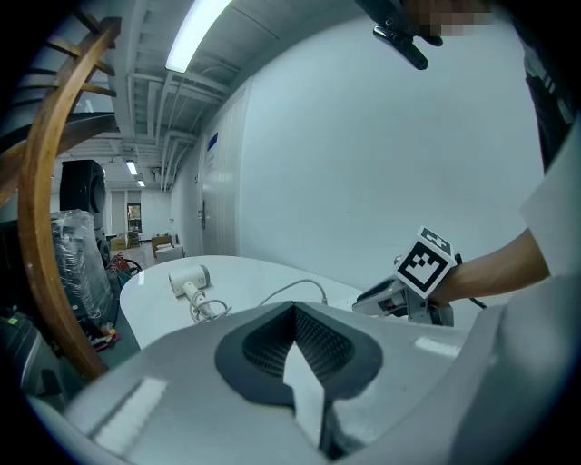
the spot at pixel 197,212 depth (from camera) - 142 cm.
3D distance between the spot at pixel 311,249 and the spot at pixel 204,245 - 143 cm.
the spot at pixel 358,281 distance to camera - 42 cm.
